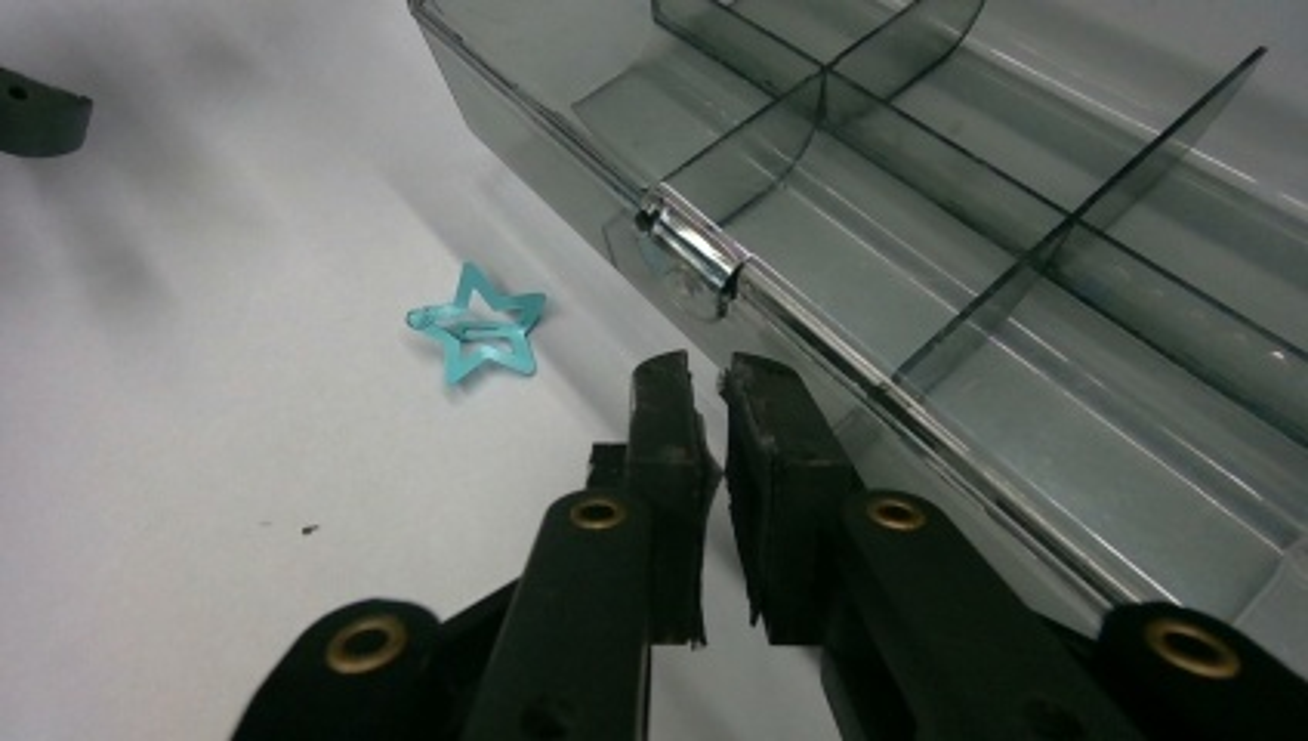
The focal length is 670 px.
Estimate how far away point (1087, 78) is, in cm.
16.5
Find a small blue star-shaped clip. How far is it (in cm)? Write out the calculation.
Position in the image: (448, 322)
Edge pixels: (408, 316), (527, 333)
Span in pixels = √((527 − 408)² + (333 − 316)²) = 120 px
True span ≈ 2.6 cm
Distance = focal length × true span / span in pixels = 670 × 2.6 / 120 = 14.5 cm
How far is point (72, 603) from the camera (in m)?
0.135
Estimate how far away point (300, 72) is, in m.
0.210
